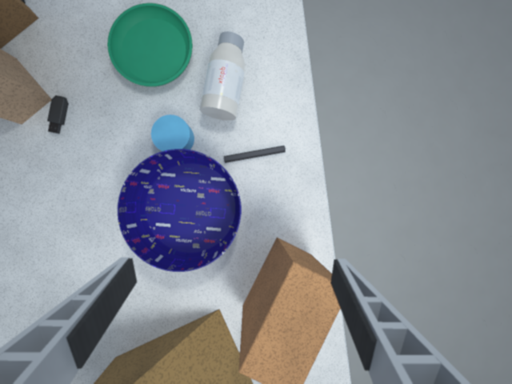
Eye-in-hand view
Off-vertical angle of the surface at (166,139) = 90°
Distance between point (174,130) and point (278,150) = 12.8 cm
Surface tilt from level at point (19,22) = 80°
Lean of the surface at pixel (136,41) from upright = 90°
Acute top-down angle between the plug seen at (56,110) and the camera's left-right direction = 80°
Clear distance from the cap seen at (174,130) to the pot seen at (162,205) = 0.4 cm
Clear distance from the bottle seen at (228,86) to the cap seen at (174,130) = 2.2 cm
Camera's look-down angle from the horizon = 88°
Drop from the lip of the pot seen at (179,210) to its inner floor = 5.1 cm
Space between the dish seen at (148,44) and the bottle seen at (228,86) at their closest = 2.5 cm
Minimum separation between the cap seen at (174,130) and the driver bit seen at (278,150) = 4.1 cm
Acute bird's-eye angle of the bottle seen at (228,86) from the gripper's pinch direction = 80°
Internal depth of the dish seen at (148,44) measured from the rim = 1.2 cm
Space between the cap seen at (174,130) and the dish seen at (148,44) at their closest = 4.1 cm
